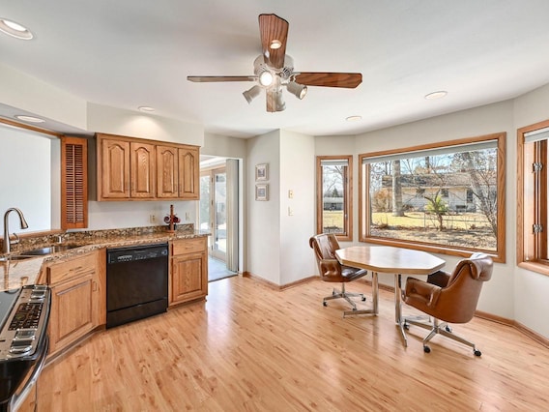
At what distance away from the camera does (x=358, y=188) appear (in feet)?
14.3

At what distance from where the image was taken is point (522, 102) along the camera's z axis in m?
2.74

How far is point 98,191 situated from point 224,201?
2713mm

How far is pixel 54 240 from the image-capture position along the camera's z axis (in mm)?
2794

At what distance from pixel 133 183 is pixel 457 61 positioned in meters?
3.48

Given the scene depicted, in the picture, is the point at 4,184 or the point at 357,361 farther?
the point at 4,184

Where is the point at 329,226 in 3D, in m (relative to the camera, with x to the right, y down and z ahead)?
(0.95, 0.36, 4.55)

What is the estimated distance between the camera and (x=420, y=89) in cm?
257

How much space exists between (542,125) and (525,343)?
6.85ft

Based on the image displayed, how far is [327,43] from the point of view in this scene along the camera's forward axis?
70.6 inches

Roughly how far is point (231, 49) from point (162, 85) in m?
0.94

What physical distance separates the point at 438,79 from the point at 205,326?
3.35m

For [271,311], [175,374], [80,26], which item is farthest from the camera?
[271,311]

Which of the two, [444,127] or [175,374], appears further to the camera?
[444,127]

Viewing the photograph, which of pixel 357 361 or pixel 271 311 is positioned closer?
pixel 357 361

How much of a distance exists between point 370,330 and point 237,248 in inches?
106

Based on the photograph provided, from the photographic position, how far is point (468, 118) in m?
3.18

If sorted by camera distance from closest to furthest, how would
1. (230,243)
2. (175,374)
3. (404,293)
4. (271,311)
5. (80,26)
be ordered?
(80,26)
(175,374)
(404,293)
(271,311)
(230,243)

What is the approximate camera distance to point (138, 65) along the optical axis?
206 cm

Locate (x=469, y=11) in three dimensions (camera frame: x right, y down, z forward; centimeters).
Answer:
(111, -111, 150)

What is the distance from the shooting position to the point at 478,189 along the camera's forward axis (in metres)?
3.25

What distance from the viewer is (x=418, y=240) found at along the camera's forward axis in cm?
381

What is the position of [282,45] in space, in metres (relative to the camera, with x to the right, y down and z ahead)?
(0.05, -0.92, 1.49)
